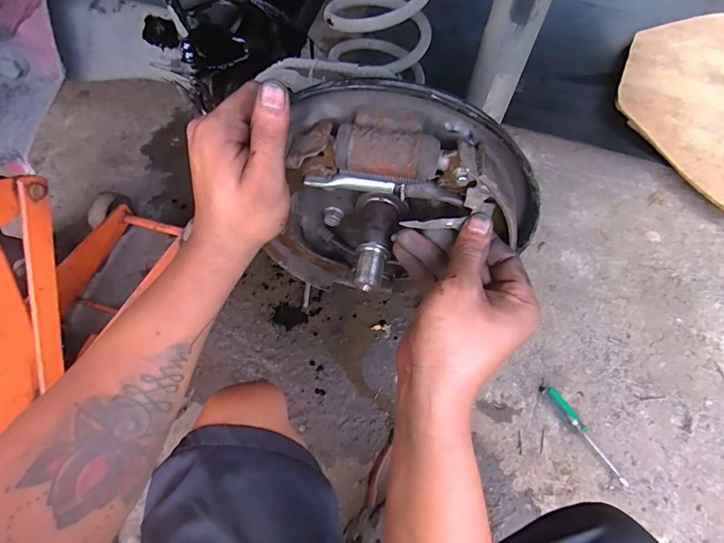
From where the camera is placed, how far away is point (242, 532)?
14.57 inches

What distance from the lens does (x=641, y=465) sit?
2.276 ft

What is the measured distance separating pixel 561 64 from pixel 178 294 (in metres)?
1.343

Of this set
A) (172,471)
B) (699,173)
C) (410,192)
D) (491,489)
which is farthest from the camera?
(699,173)

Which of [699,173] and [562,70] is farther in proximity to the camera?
[562,70]

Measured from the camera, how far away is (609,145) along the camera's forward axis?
1.028 m

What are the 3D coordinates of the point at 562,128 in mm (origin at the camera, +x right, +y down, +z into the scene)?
(514, -368, 1054)

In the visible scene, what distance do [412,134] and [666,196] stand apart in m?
1.002

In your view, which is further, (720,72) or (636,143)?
(720,72)

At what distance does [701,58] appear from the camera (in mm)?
1176

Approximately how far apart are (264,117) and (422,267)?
0.142 meters

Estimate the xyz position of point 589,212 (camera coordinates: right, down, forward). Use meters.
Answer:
(0.527, -0.136, 0.951)

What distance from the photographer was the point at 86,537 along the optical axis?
22.6 centimetres

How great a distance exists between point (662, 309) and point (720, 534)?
38.8 cm

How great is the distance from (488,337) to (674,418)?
2.366ft

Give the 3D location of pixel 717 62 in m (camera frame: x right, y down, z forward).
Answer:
(1.010, -0.595, 1.167)

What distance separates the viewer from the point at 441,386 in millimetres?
241

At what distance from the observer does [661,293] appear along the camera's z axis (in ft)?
2.781

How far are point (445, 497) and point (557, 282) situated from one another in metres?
0.737

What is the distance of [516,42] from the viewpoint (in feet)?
0.989

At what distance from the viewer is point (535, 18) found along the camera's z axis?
289 mm

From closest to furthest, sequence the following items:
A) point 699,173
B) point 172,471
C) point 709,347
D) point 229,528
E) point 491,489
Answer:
point 229,528, point 172,471, point 491,489, point 709,347, point 699,173

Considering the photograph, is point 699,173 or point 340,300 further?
point 699,173
